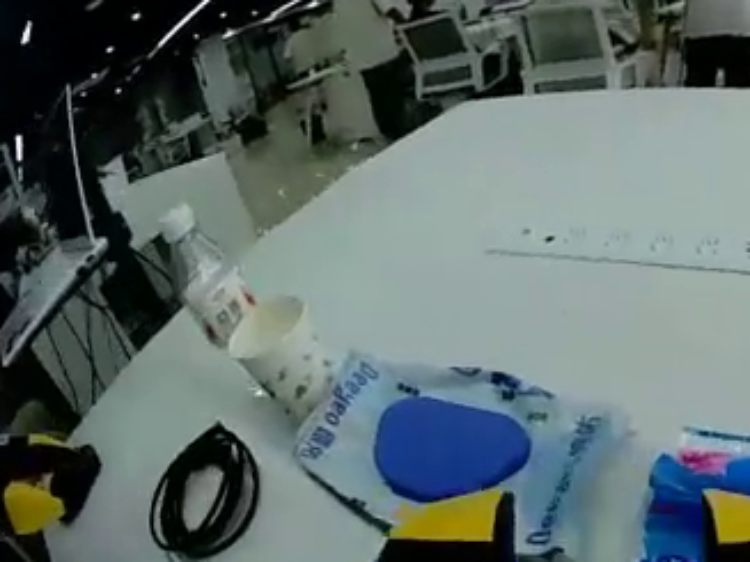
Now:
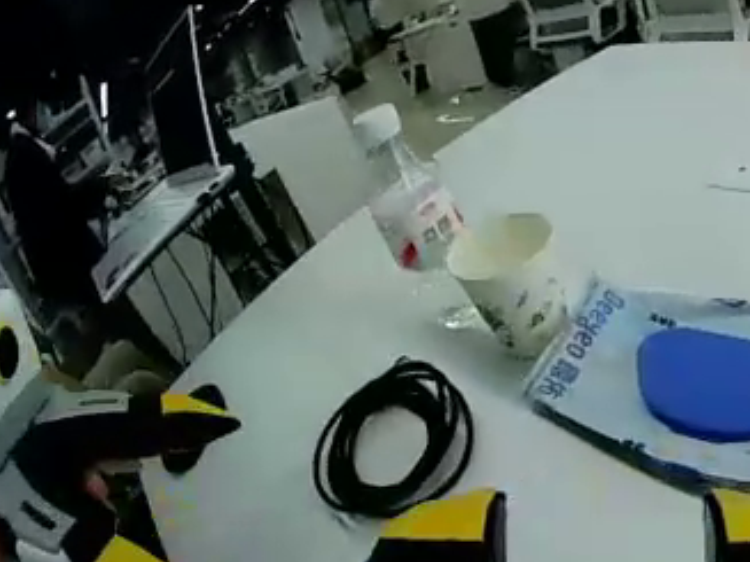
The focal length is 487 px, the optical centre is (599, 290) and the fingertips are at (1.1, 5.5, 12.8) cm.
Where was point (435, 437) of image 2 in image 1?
[231, 492]
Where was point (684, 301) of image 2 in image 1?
[426, 370]
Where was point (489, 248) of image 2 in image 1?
[261, 329]
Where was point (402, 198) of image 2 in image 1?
[199, 285]
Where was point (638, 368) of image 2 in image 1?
[377, 434]
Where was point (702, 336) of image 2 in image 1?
[438, 404]
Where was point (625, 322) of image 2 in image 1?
[375, 392]
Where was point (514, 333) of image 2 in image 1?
[288, 402]
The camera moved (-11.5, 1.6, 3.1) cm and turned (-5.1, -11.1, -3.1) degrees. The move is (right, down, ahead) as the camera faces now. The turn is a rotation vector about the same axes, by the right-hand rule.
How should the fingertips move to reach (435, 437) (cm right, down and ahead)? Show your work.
In image 1: (231, 492)
Lens distortion: too large to triangulate
Estimated depth ≈ 27.3 cm
Right of the camera ≈ -9.9 cm
Down from the camera ≈ 8.9 cm
Offset = (right, down, depth) − fingertips = (-9.9, 8.9, 27.3) − (1.1, 5.5, 12.8) = (-11.0, 3.4, 14.5) cm
Would the fingertips close on that exact spot? no
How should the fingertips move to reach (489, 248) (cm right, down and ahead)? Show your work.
In image 1: (261, 329)
Lens distortion: too large to triangulate
Estimated depth ≈ 30.7 cm
Right of the camera ≈ -7.1 cm
Down from the camera ≈ -2.7 cm
Offset = (right, down, depth) − fingertips = (-7.1, -2.7, 30.7) − (1.1, 5.5, 12.8) = (-8.2, -8.2, 17.9) cm
Would the fingertips close on that exact spot? no
